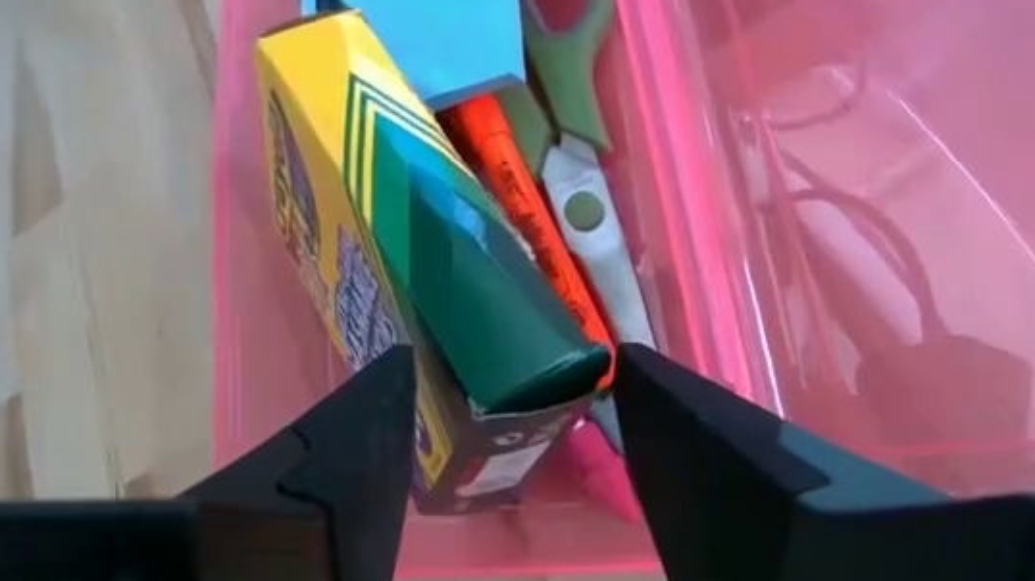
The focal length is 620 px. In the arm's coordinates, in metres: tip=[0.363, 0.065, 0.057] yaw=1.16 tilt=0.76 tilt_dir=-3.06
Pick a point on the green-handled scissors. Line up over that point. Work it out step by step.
Green-handled scissors: pixel (580, 31)
Where the gripper would land: (522, 368)
Gap right in the image ≈ 0.002 m
Gap up in the image ≈ 0.109 m
Image right, in the arm's axes = (cos(yaw), sin(yaw)) = (cos(1.16), sin(1.16)) = (0.399, 0.917)
Image up, in the arm's axes = (-sin(yaw), cos(yaw)) = (-0.917, 0.399)
Move = gap right · image right + gap up · image up = 0.002 · (0.399, 0.917) + 0.109 · (-0.917, 0.399) = (-0.099, 0.045) m
Goal = tip + move = (0.363, 0.065) + (-0.099, 0.045) = (0.264, 0.110) m
Distance to move = √((-0.099)² + 0.045²) = 0.109 m
Lined up before the move (within 0.02 m)? 0.109 ≥ 0.02, so no
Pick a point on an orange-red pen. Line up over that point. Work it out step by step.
Orange-red pen: pixel (510, 166)
Where the gripper would land: (522, 368)
Gap right in the image ≈ -0.017 m
Gap up in the image ≈ 0.061 m
Image right, in the arm's axes = (cos(yaw), sin(yaw)) = (cos(1.16), sin(1.16)) = (0.399, 0.917)
Image up, in the arm's axes = (-sin(yaw), cos(yaw)) = (-0.917, 0.399)
Move = gap right · image right + gap up · image up = -0.017 · (0.399, 0.917) + 0.061 · (-0.917, 0.399) = (-0.063, 0.009) m
Goal = tip + move = (0.363, 0.065) + (-0.063, 0.009) = (0.300, 0.074) m
Distance to move = √((-0.063)² + 0.009²) = 0.064 m
Lined up before the move (within 0.02 m)? 0.064 ≥ 0.02, so no
